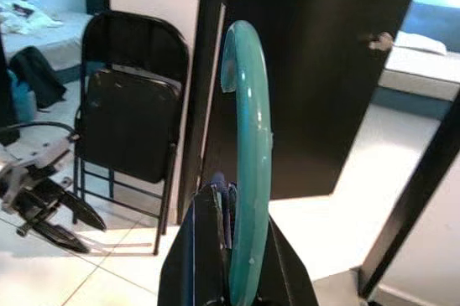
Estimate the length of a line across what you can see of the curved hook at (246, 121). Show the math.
True span ≈ 5.9 cm
Edge pixels: (242, 21), (254, 299)
Apparent span = √((254 - 242)² + (299 - 21)²) = 278 px
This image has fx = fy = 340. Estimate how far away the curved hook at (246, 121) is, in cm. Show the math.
Distance from the camera = focal length · true span / apparent span = 340 · 5.9 / 278 = 7.2 cm
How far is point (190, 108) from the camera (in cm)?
120.8
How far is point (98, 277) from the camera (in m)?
1.210
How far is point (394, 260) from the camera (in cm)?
108.1
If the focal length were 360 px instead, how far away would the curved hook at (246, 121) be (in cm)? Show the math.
Distance from the camera = focal length · true span / apparent span = 360 · 5.9 / 278 = 7.6 cm
